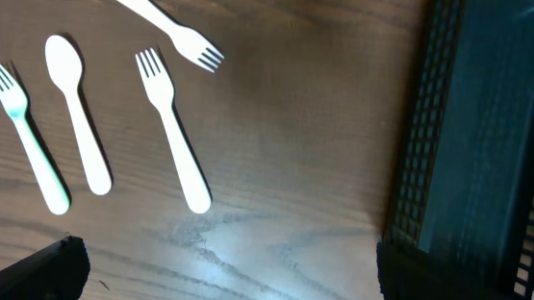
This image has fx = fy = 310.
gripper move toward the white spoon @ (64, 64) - 6.4 inches left, 0.3 inches up, 9.5 inches forward
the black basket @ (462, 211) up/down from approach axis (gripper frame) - 4.1 inches down
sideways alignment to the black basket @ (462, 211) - 8.3 inches right
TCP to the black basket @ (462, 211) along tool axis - 6.0 inches
